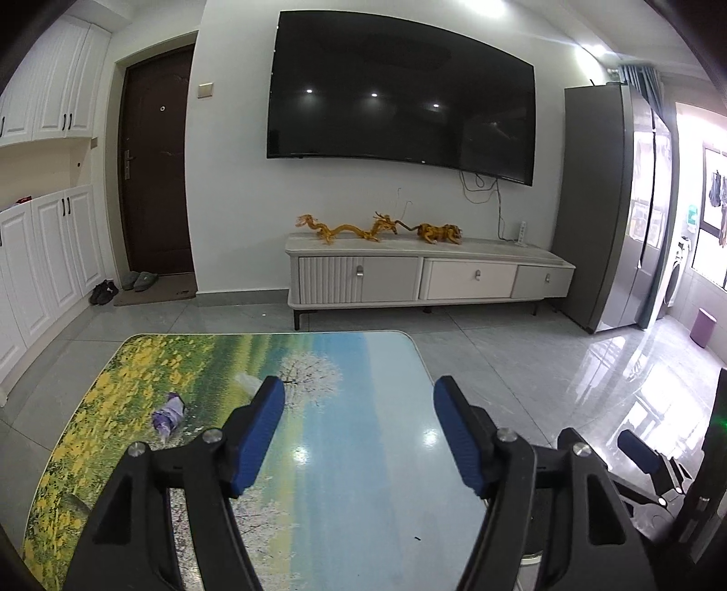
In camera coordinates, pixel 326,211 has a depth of 140cm.
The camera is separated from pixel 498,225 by 160cm.
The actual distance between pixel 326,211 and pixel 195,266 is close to 84cm.
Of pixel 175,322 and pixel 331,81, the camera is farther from pixel 175,322.
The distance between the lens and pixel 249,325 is 138cm.
